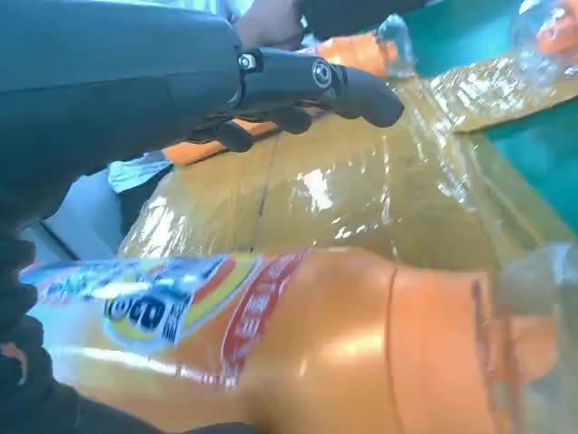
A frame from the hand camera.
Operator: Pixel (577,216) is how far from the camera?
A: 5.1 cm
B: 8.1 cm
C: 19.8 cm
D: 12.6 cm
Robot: C
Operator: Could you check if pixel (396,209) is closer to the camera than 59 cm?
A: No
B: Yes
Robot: B
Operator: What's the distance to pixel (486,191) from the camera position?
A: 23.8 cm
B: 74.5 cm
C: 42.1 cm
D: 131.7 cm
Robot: A
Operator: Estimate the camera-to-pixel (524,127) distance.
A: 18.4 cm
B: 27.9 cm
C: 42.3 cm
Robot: B
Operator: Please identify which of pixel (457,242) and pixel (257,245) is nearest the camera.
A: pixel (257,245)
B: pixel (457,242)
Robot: B
